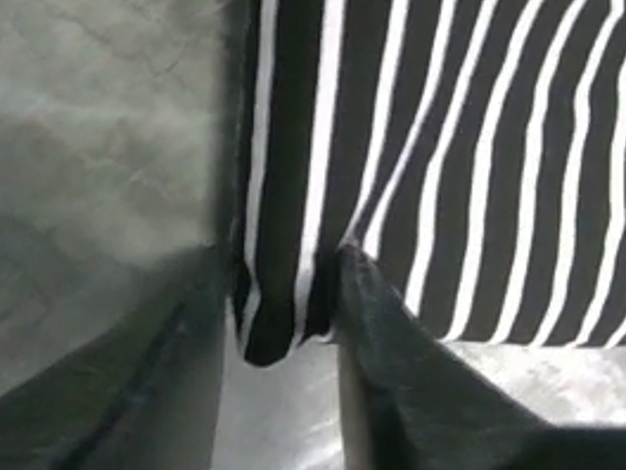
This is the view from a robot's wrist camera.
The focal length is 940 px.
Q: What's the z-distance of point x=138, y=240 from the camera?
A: About 14.6 centimeters.
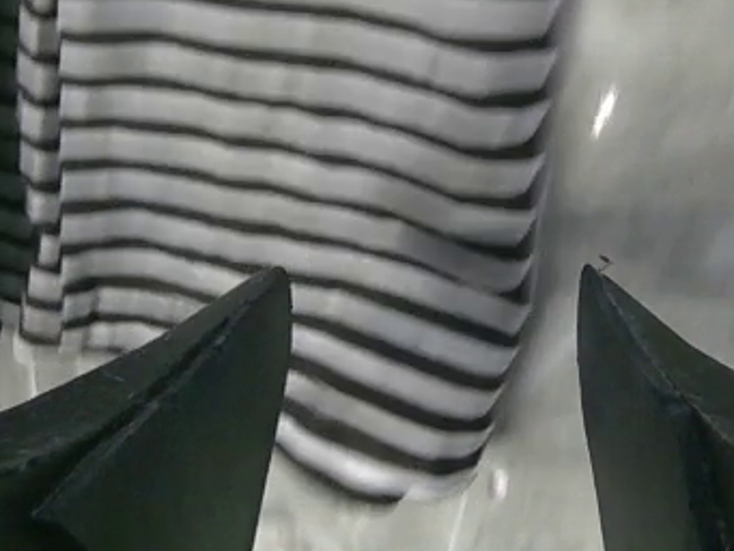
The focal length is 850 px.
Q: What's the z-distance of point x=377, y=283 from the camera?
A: About 18.4 centimeters.
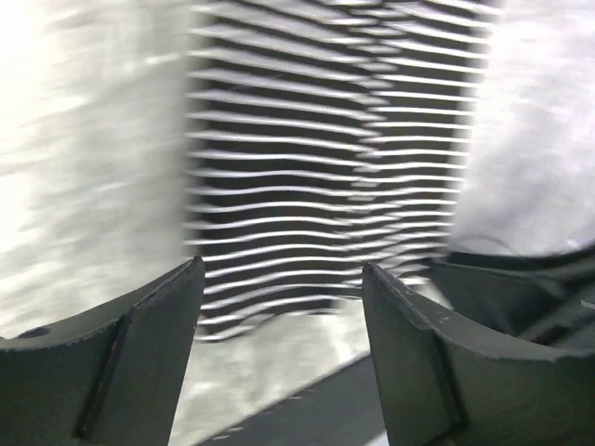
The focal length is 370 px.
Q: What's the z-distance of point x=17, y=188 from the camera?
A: About 16.1 centimeters.
